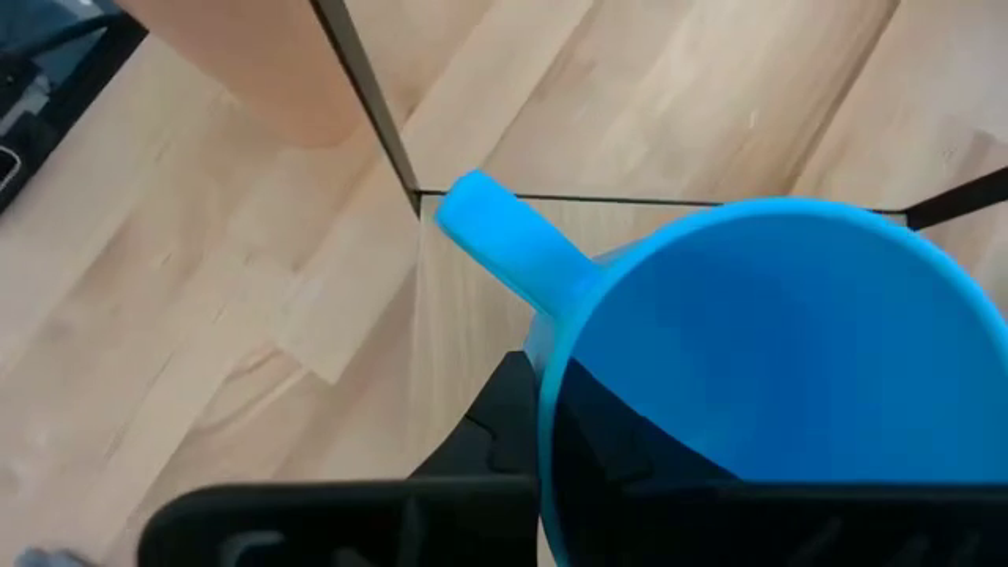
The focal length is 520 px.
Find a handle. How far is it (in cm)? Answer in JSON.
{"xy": [495, 227], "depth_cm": 10.0}
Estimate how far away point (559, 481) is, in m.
0.081
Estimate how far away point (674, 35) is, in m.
0.270
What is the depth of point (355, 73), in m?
0.117
